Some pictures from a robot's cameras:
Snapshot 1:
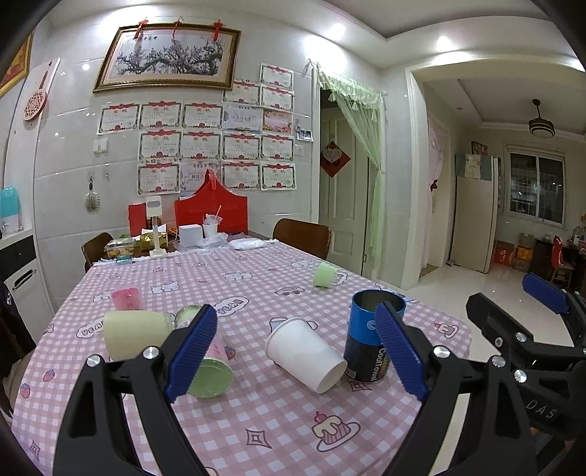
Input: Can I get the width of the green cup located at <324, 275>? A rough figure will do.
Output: 2 inches
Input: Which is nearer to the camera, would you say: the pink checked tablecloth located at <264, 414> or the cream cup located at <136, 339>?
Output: The pink checked tablecloth
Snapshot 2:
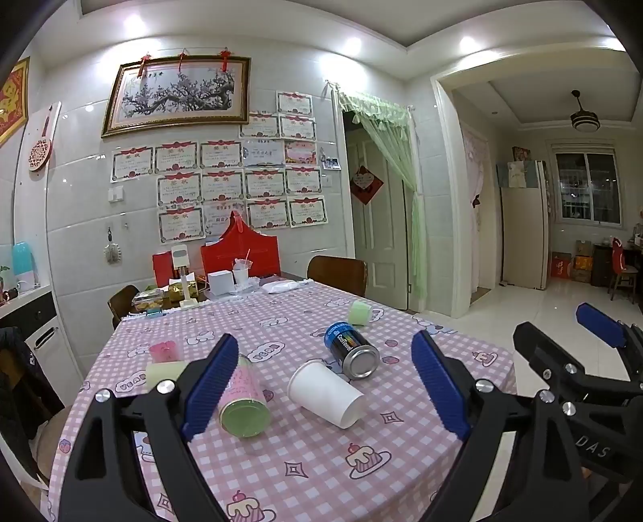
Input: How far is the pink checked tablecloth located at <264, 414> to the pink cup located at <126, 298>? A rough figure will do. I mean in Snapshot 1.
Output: 12 inches
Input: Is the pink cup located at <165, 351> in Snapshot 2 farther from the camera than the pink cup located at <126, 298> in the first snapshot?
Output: Yes
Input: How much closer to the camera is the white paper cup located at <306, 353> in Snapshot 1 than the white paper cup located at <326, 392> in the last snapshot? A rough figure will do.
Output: 2 inches
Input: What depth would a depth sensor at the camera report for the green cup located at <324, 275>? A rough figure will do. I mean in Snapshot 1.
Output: 21 inches
